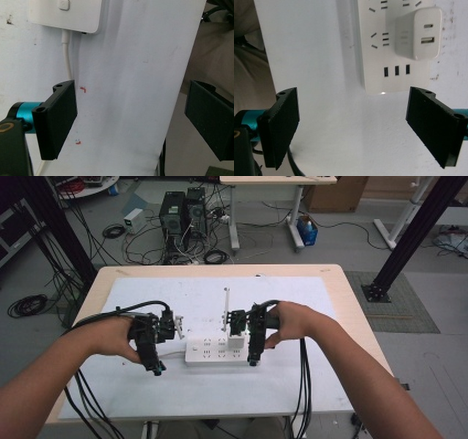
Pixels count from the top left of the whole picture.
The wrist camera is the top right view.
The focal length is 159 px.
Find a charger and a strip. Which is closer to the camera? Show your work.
Charger: pixel (418, 33), depth ≈ 14.5 cm
Strip: pixel (380, 70), depth ≈ 20.4 cm
Compare the depths: 14.5 < 20.4
Closer: charger
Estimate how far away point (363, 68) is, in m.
0.20
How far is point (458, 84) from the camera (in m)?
0.24
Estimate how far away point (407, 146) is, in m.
0.27
